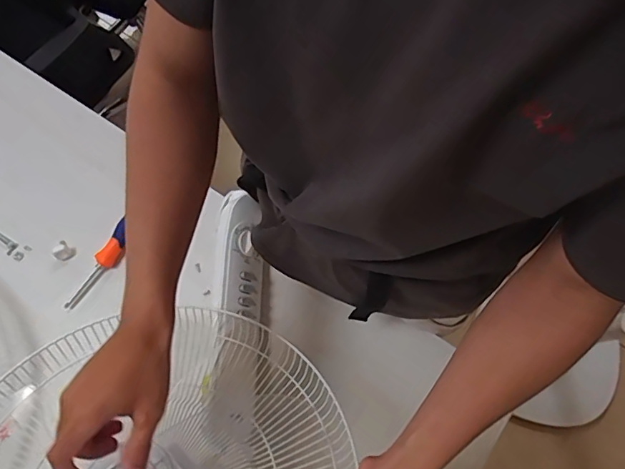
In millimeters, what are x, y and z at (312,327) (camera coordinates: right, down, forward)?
(1, 133, 711)

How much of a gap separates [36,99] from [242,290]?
55.9 centimetres

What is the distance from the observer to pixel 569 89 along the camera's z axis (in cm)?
24.5

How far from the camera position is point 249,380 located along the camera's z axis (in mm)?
620

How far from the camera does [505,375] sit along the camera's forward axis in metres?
0.428

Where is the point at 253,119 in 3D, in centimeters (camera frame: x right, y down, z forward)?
(-4.8, -9.3, 40.1)

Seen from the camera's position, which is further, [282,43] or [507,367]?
[507,367]

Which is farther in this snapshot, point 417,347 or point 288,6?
point 417,347

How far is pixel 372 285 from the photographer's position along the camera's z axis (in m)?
0.516

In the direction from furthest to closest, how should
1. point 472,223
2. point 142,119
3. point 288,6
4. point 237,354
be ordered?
point 237,354 → point 142,119 → point 472,223 → point 288,6

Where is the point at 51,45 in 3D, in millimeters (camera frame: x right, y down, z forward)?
(-494, -359, 939)

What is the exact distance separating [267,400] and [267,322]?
5.52 inches

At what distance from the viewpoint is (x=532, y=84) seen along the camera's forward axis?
25.0 cm

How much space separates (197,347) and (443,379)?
1.017 ft

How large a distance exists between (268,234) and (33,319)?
0.384 metres

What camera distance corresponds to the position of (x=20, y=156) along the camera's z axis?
836 millimetres

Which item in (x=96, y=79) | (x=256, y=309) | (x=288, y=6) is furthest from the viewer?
(x=96, y=79)

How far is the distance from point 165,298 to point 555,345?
1.115 feet

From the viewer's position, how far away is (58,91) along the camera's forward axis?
0.900m

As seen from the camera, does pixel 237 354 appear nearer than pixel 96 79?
Yes

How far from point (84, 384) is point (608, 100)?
436 mm

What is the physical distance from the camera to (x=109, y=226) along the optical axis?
2.628ft

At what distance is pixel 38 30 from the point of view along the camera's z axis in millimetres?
1391
